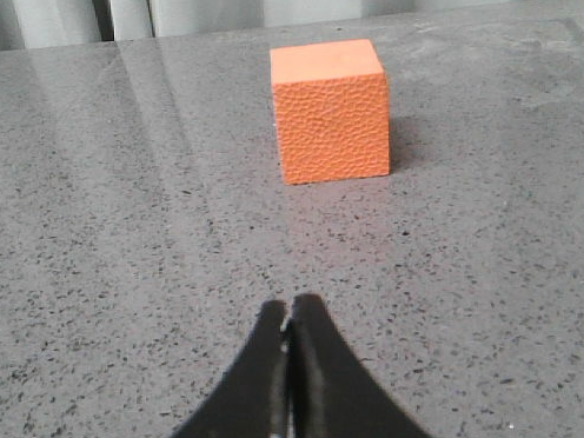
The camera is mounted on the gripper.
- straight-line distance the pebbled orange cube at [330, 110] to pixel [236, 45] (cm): 31
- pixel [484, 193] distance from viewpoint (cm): 29
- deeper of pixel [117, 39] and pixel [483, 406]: pixel [117, 39]
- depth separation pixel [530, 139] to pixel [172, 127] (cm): 7
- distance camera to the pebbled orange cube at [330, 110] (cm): 30
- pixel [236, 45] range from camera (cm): 57
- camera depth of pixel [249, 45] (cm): 57
